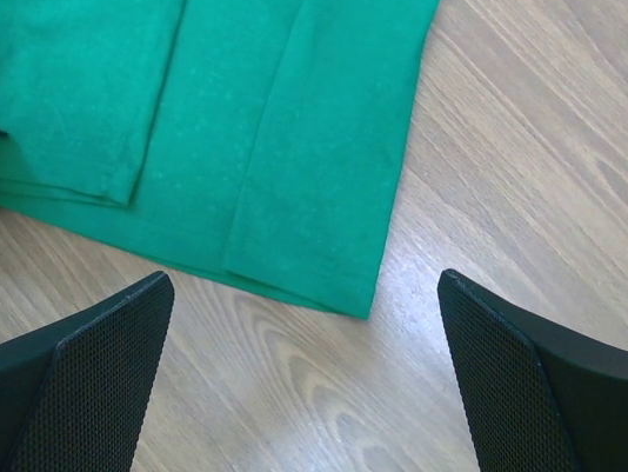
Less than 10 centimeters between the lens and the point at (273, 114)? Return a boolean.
false
